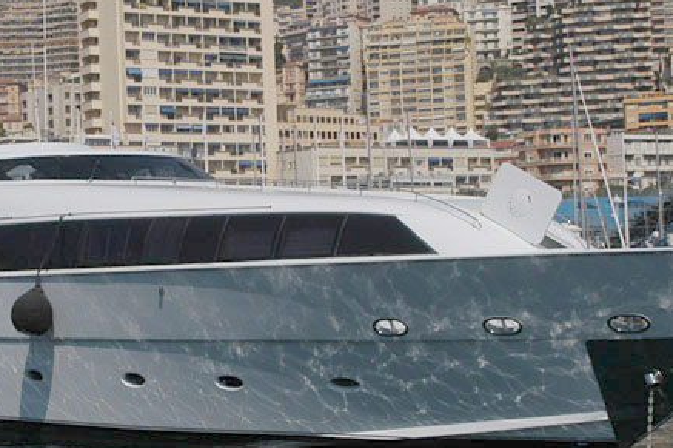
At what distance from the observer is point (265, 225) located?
14.7m

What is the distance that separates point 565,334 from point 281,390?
130 inches

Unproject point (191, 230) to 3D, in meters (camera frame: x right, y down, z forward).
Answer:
(-1.71, 0.07, 15.07)

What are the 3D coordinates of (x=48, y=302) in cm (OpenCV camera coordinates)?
(-358, 98, 1571)

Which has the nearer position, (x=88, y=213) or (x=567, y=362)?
(x=567, y=362)

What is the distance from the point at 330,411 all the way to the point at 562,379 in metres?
2.60

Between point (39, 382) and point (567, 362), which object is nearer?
point (567, 362)

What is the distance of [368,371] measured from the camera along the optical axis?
552 inches

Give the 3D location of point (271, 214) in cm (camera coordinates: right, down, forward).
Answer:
(-75, -11, 1474)

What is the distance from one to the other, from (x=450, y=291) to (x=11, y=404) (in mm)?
6603

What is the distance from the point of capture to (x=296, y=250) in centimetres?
1438

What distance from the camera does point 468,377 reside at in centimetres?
1367

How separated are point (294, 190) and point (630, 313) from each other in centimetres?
429

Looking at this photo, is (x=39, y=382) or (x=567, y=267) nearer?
(x=567, y=267)

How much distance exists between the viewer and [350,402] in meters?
14.2

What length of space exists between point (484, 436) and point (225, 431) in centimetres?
311

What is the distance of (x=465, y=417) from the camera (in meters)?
13.8

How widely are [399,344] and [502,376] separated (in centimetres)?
112

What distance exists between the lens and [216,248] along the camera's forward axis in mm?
14811

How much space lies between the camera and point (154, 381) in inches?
602

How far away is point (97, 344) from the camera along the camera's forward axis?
617 inches
